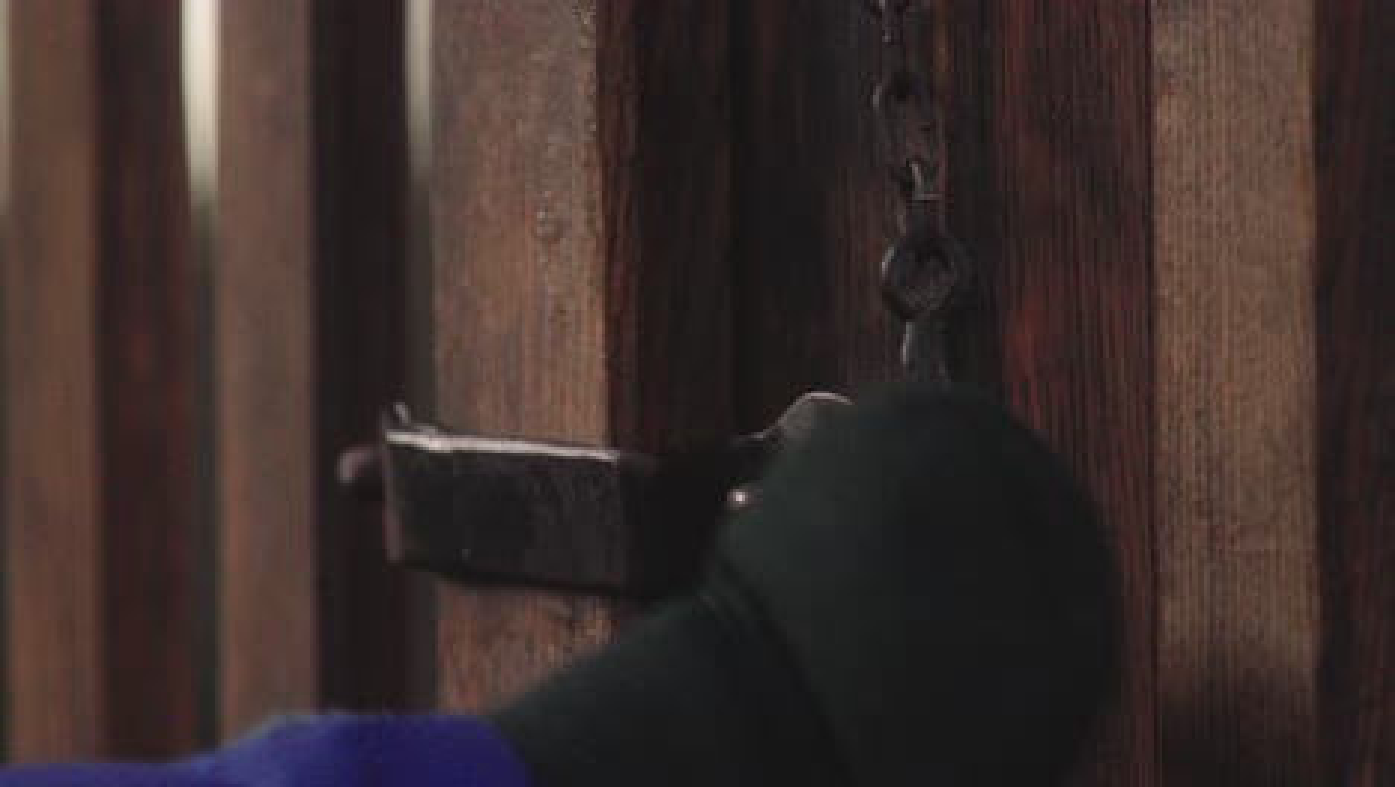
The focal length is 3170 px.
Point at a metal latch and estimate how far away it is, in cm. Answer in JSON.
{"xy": [561, 502], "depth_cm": 77.7}
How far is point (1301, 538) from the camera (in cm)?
66.9
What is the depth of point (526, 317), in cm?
79.7
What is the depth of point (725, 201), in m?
0.787
